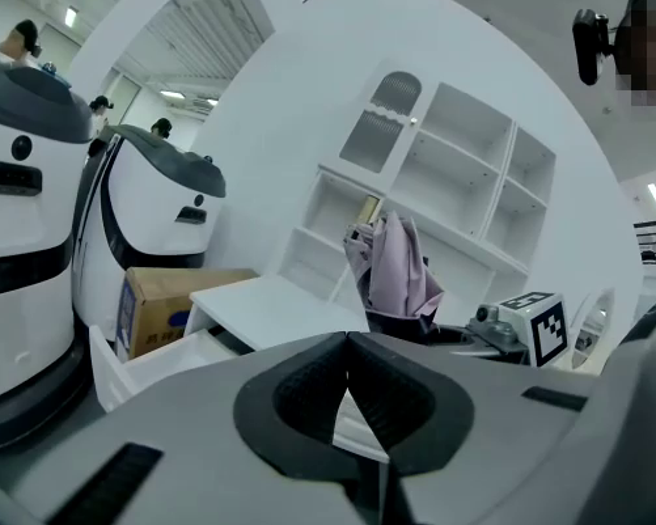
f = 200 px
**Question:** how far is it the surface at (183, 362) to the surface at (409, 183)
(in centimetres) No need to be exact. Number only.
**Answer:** 119

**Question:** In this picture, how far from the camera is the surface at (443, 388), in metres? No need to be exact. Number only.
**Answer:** 0.06

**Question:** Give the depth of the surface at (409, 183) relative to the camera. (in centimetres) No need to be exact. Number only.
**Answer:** 95

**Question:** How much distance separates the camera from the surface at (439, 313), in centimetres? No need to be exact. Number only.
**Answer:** 96

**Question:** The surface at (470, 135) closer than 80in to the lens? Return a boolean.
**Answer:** true

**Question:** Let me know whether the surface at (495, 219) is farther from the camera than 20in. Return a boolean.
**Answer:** true

